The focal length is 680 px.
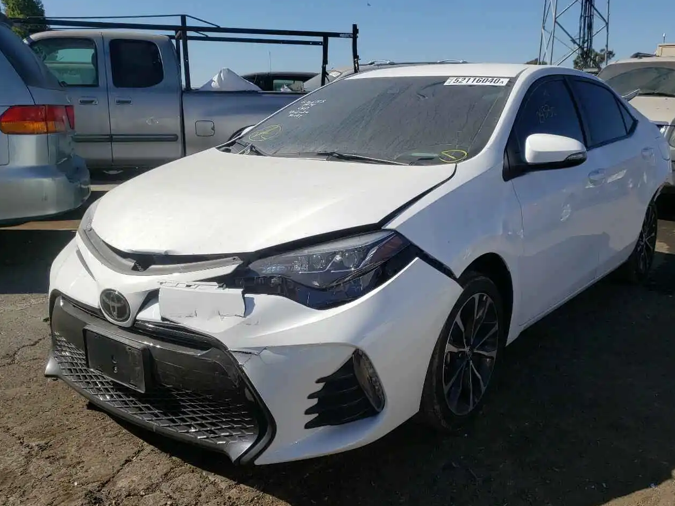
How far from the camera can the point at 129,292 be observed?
2.44 m

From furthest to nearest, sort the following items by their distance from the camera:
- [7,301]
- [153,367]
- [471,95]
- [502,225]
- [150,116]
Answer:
1. [150,116]
2. [7,301]
3. [471,95]
4. [502,225]
5. [153,367]

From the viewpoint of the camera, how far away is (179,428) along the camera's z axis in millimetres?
2434

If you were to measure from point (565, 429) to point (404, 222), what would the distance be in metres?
1.30

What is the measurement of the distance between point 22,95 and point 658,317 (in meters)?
4.63

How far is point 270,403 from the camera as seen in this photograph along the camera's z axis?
2279 mm

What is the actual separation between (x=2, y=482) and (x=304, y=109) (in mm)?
2458

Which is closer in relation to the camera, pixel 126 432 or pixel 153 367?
pixel 153 367

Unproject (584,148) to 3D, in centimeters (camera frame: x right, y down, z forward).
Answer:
(120, -51, 326)

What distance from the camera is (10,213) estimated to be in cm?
500

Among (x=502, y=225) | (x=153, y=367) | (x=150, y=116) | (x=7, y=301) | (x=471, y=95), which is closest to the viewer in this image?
(x=153, y=367)

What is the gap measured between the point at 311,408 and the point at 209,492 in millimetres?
572

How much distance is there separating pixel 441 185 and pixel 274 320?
93 cm

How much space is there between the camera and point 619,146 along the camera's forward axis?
430 cm

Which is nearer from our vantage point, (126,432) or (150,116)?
(126,432)

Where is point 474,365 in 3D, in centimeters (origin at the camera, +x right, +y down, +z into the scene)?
(61, 50, 299)

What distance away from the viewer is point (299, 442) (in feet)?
7.65

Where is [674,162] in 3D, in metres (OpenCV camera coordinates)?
(3.70, -1.00, 7.36)

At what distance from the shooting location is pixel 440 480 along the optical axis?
2.61 meters

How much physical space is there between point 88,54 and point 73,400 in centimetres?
555

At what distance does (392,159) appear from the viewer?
312cm

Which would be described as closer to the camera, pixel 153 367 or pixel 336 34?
pixel 153 367

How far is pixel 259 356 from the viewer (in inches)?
88.5
